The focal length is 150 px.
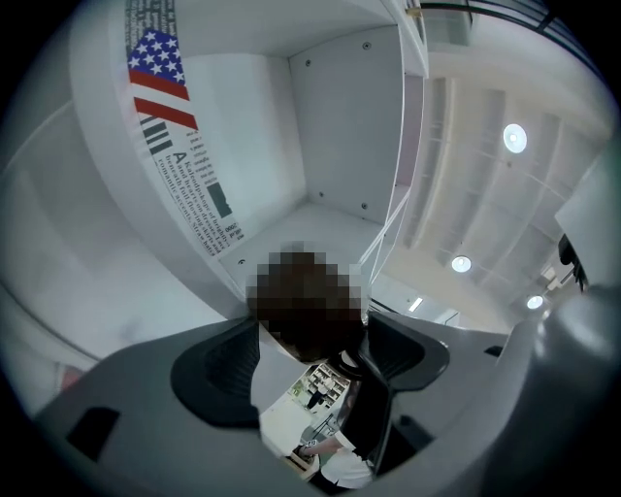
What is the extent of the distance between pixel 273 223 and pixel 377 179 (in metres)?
0.274

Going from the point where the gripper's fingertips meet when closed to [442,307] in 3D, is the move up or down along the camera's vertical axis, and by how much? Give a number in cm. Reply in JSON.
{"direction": "down", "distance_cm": 230.7}

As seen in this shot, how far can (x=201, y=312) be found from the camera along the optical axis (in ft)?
1.020

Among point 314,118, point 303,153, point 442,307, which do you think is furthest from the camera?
point 442,307

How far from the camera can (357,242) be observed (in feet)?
0.970

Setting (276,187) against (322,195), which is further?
(322,195)

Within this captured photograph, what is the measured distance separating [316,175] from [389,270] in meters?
6.006

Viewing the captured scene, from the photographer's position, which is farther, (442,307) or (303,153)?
(442,307)

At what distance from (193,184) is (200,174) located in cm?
1.0

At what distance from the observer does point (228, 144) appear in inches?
8.72

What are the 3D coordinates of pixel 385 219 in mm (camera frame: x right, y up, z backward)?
(170, 60, -316)

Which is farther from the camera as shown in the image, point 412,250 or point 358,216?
point 412,250

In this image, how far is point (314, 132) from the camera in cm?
29.1

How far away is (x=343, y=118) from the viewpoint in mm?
235

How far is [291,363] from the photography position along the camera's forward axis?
373mm

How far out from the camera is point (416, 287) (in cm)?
479.9

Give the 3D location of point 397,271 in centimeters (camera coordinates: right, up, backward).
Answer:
(335.2, -101.0, -525.3)

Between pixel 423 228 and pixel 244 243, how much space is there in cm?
578.2

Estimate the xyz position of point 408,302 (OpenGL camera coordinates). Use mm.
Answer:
(3826, -2246, -4969)

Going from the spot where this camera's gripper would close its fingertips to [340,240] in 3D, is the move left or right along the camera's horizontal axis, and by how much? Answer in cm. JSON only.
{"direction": "right", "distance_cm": 5.1}

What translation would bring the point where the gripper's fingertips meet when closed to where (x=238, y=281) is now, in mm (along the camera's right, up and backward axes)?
(-146, -13, -143)

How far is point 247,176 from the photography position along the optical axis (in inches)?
11.08

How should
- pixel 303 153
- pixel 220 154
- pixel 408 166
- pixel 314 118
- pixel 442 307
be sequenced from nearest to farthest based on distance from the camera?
pixel 220 154 < pixel 314 118 < pixel 303 153 < pixel 408 166 < pixel 442 307

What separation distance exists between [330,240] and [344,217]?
91mm

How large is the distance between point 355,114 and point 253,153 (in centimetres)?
21.8

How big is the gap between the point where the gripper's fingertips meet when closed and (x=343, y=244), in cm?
20.3

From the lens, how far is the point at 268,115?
0.245 m
